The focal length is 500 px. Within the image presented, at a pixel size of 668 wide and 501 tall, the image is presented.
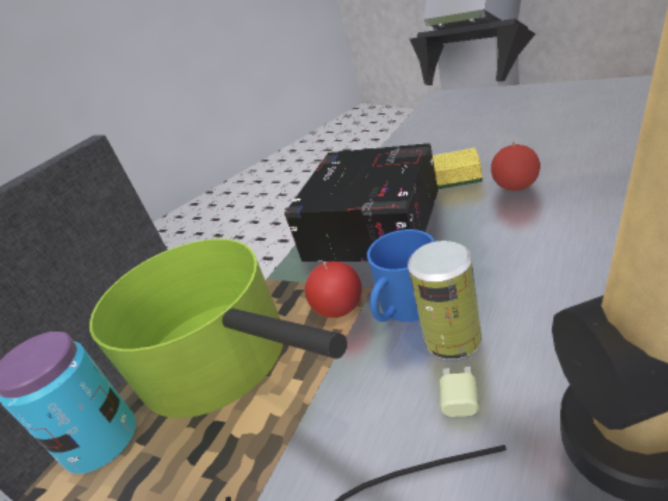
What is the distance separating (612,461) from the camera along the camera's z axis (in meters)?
0.385

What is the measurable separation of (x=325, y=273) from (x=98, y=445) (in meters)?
0.307

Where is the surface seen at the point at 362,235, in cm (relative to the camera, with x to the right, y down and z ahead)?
(4.1, -2.2, 72.5)

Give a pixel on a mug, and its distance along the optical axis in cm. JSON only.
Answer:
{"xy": [395, 280], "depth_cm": 58.9}

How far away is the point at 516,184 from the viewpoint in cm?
77.1

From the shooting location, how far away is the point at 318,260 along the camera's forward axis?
78.3cm

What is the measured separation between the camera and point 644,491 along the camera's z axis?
0.371 metres

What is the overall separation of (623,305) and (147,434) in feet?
1.684

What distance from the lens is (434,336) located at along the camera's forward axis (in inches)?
21.29

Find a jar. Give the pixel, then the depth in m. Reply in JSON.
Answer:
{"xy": [63, 402], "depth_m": 0.512}

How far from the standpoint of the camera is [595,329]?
33.3cm

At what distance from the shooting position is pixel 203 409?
0.585m

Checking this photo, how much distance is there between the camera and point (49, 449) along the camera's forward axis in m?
0.541

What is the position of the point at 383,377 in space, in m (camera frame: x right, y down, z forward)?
(0.056, 0.142, 0.563)

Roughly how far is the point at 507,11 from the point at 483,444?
0.397 meters

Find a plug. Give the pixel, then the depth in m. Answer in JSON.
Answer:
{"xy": [458, 393], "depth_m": 0.488}

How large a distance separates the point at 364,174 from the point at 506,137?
0.360 m

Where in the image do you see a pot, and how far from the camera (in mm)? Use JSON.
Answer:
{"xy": [209, 351], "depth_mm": 547}
